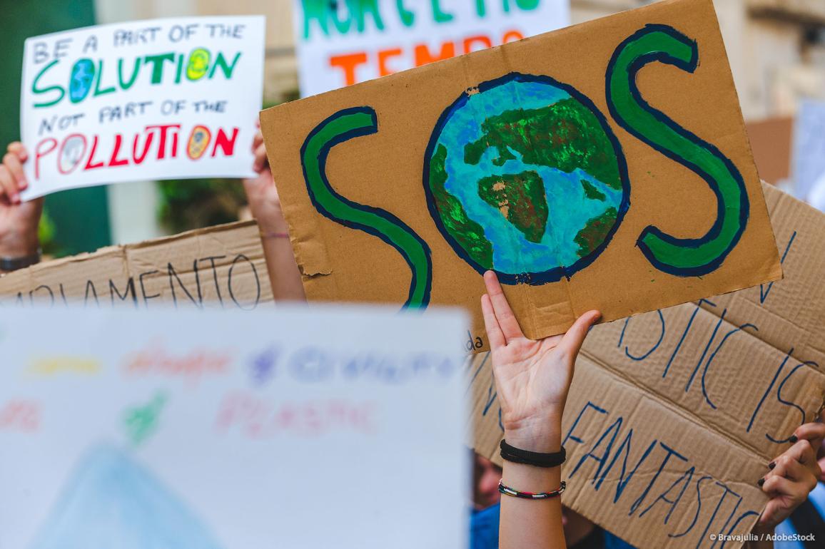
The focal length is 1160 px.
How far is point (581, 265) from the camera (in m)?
1.166
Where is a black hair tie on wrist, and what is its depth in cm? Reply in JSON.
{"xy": [532, 457], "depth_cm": 110.5}
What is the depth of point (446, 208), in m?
1.185
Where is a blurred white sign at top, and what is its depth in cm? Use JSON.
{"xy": [142, 101], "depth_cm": 153.8}
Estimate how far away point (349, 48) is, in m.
1.865
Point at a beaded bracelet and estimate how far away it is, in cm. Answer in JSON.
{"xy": [530, 494], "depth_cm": 110.4}
